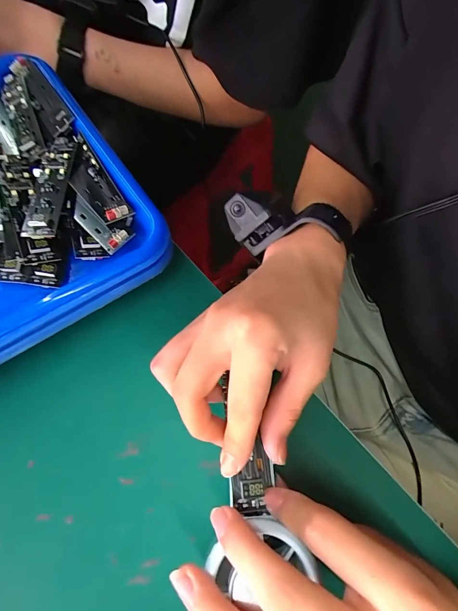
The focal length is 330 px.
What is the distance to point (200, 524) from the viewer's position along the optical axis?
214 millimetres

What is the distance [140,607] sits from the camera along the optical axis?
0.653 ft

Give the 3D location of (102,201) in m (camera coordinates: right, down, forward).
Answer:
(-0.093, -0.077, 0.245)

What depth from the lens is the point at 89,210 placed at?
24.5cm

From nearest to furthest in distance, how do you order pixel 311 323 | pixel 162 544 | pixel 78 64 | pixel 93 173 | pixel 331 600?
1. pixel 331 600
2. pixel 311 323
3. pixel 162 544
4. pixel 93 173
5. pixel 78 64

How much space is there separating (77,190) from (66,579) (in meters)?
0.257

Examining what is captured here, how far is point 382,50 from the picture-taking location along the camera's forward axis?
0.219 metres

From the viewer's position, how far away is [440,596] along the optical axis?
0.129 meters

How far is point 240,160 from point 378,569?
0.639 meters

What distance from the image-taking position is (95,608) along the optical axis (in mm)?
196

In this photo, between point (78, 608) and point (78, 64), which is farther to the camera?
point (78, 64)

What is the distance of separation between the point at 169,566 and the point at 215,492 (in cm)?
4.9

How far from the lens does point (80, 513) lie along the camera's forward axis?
0.705ft

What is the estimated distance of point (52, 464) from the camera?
0.223 meters

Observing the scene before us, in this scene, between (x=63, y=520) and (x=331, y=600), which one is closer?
(x=331, y=600)

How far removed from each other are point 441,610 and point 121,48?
0.479 metres

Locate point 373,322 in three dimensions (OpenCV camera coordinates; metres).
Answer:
(0.167, 0.020, 0.384)

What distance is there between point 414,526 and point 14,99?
44.3 centimetres

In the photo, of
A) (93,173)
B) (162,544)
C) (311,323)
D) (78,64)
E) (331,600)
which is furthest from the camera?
(78,64)

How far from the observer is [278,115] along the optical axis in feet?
1.272

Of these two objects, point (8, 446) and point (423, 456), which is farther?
point (423, 456)

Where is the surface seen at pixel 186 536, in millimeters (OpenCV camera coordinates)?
(-27, 147, 212)

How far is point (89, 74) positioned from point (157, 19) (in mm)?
95
